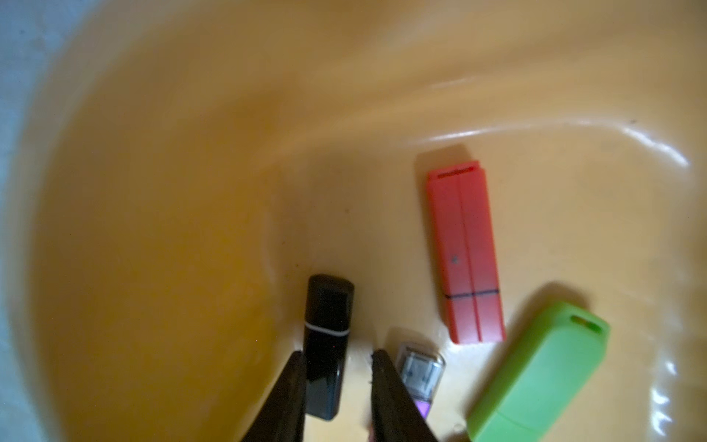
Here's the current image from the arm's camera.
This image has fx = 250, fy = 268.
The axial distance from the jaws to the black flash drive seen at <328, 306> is 0.6 cm.
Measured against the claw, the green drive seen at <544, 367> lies right.
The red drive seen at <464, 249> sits 5.9 cm from the gripper's fingertips.
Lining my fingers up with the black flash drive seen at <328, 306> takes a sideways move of 0.7 cm left.
